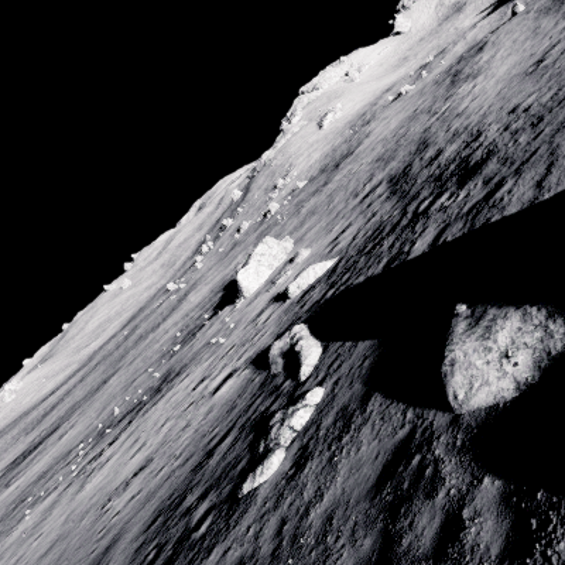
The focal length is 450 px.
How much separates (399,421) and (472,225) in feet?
23.2

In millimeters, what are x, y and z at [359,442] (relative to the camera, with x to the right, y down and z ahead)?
(1530, 3049, 9031)

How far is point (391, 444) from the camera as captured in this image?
322 inches

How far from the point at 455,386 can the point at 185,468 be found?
1129 cm

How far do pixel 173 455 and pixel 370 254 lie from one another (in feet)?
36.0

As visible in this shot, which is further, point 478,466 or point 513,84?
point 513,84

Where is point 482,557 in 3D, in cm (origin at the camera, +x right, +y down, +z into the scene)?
(225, 303, 523)

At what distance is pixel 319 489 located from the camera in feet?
29.4

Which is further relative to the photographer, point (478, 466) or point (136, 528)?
point (136, 528)

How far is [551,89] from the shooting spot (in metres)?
18.8

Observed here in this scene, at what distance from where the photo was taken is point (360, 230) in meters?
24.4

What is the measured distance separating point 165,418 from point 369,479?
1664 cm

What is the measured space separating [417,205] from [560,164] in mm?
8546

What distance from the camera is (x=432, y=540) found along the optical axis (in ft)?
19.6

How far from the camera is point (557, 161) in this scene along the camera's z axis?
462 inches

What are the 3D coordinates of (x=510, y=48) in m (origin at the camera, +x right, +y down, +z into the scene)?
(20.61, -21.10, 37.04)

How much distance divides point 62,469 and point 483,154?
29.5 meters

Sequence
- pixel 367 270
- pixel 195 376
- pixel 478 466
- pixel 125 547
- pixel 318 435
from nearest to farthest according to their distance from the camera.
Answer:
pixel 478 466
pixel 318 435
pixel 125 547
pixel 367 270
pixel 195 376

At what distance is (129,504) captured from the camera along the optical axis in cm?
1734

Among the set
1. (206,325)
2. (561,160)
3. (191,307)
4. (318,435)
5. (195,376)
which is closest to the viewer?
(318,435)

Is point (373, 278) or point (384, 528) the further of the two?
point (373, 278)

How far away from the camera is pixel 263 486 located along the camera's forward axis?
10.8 meters

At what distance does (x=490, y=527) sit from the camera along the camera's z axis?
5.40 metres
